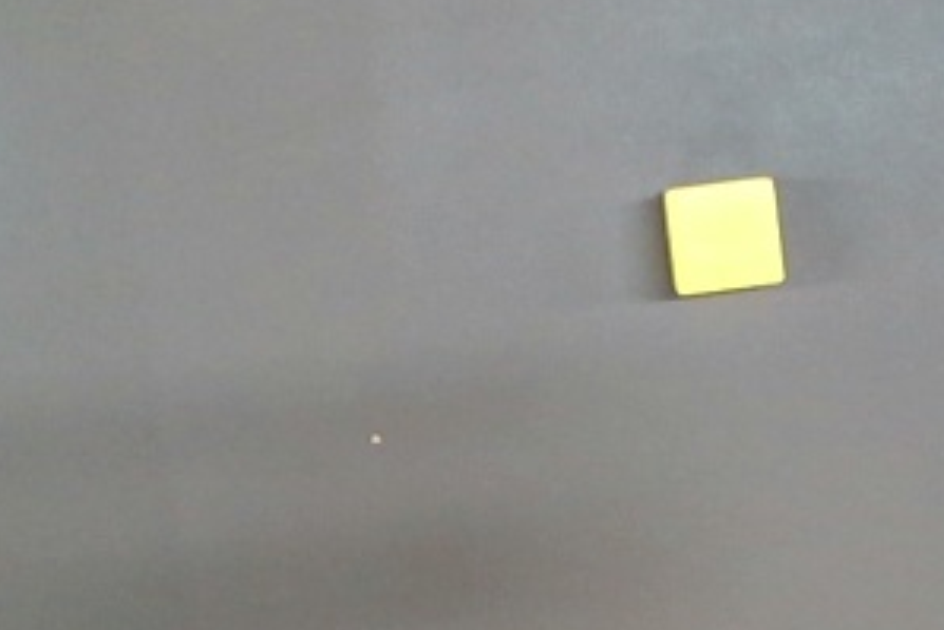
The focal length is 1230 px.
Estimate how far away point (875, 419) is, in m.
0.616
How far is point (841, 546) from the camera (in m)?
0.625
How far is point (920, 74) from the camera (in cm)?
59.2
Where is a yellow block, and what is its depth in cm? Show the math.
Pixel: (723, 235)
Edges: (663, 244), (782, 230)
Size in pixels = sqrt((782 - 663)**2 + (244 - 230)**2) = 120 px
Actual size ~ 5.6 cm
Depth = focal length * actual size / size in pixels = 1230 * 5.6 / 120 = 57.4 cm
